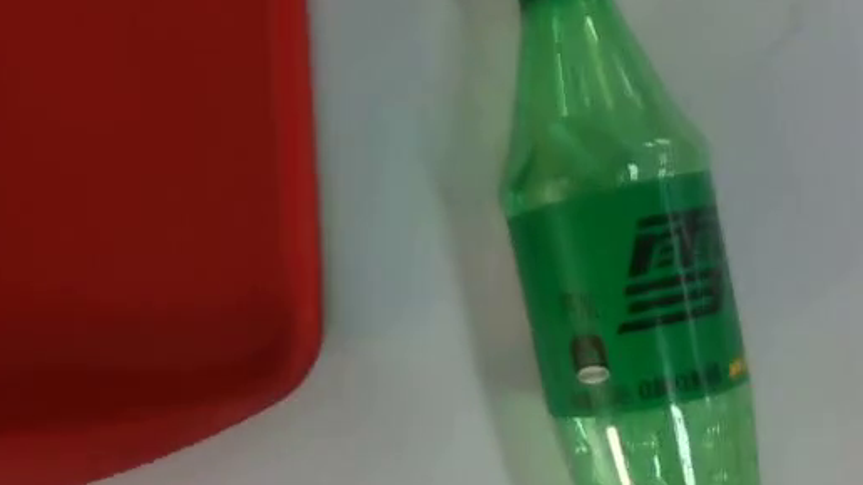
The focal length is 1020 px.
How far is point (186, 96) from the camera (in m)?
0.314
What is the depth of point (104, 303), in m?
0.309
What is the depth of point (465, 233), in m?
0.328
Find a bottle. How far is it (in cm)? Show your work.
Location: (609, 196)
Opposite edges: (534, 326), (730, 283)
Size in pixels = sqrt((730 - 534)^2 + (326 - 283)^2) = 201 px
Real size ≈ 5.5 cm
Depth = focal length * real size / size in pixels = 1020 * 5.5 / 201 = 27.9 cm
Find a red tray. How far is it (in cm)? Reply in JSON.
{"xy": [71, 288], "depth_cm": 30.8}
